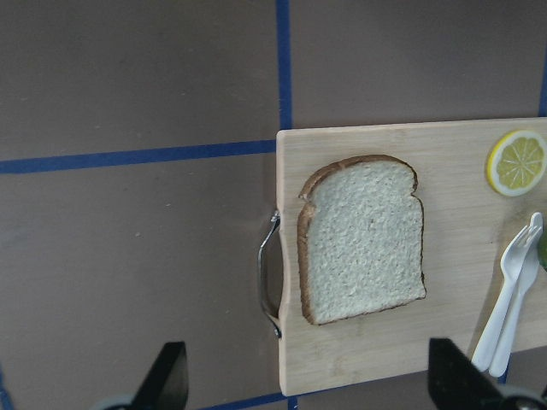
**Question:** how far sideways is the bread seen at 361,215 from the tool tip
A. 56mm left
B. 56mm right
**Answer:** B.

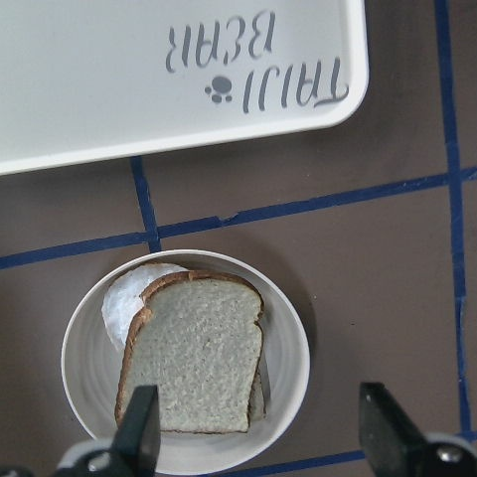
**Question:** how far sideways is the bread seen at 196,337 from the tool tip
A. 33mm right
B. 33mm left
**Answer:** B.

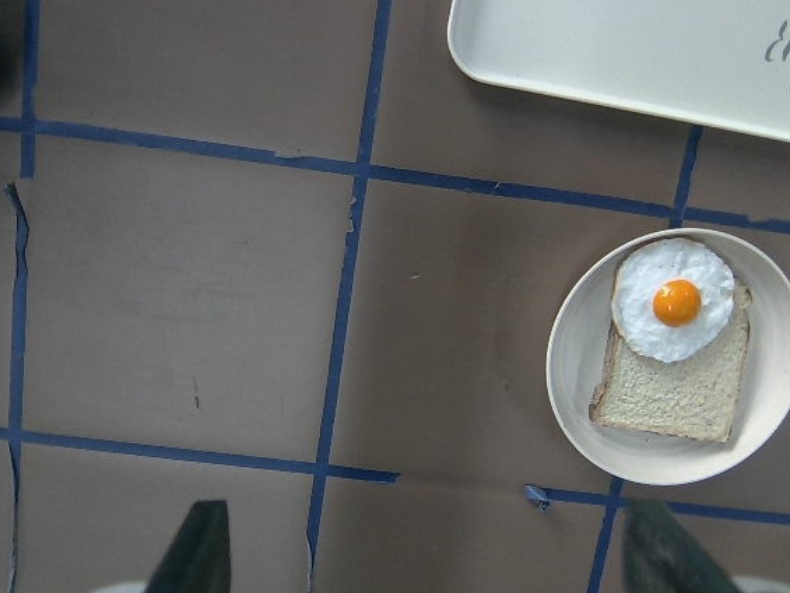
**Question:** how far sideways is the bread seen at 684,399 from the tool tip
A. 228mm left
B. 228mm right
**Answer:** B.

